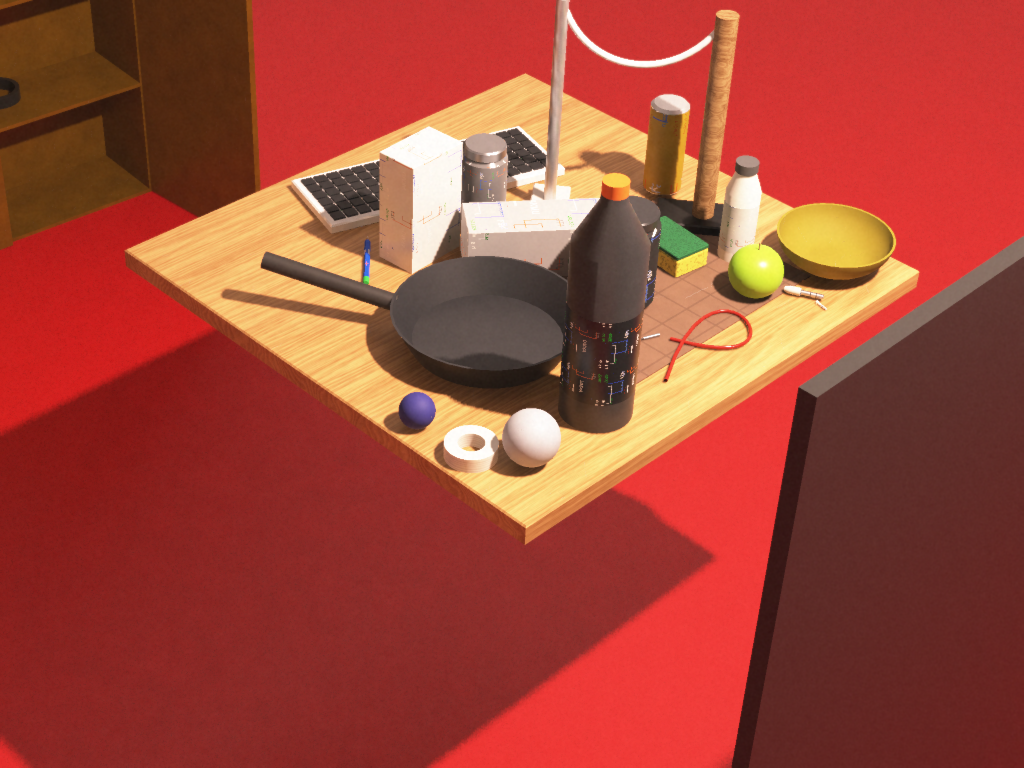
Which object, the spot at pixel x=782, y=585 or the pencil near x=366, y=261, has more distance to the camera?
That would be the pencil near x=366, y=261.

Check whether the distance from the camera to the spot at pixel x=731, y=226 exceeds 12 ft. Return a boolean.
False

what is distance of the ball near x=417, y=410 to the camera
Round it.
7 ft.

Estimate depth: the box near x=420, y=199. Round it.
The box near x=420, y=199 sits about 7 ft away.

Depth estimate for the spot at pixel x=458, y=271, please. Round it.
The camera is 7 ft from the spot at pixel x=458, y=271.

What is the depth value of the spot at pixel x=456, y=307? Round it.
Maybe 7 ft.

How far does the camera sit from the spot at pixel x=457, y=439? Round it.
Estimated at 7 ft.

